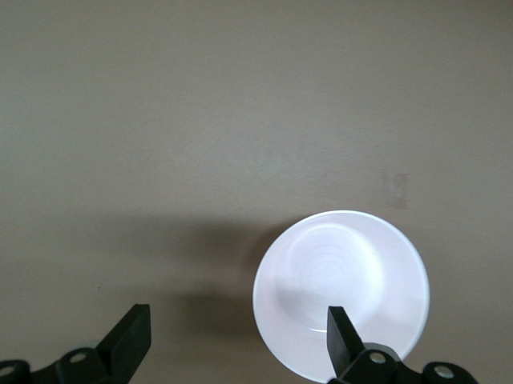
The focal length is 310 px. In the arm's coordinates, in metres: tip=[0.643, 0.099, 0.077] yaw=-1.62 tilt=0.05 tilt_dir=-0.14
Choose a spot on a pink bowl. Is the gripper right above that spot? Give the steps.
Pink bowl: at (341, 276)
Going straight down, the gripper lands at: (245, 269)
Offset right in the image ≈ 0.076 m
Offset up in the image ≈ -0.007 m
Image right, in the arm's axes = (cos(yaw), sin(yaw)) = (cos(-1.62), sin(-1.62)) = (-0.049, -0.999)
Image up, in the arm's axes = (-sin(yaw), cos(yaw)) = (0.999, -0.049)
Move = offset right × image right + offset up × image up = 0.076 × (-0.049, -0.999) + (-0.007) × (0.999, -0.049) = (-0.011, -0.076) m
Target = tip + move = (0.643, 0.099) + (-0.011, -0.076) = (0.632, 0.023) m
Length of the move = √((-0.011)² + (-0.076)²) = 0.077 m
Lined up (within 0.02 m)? 0.077 ≥ 0.02, so no
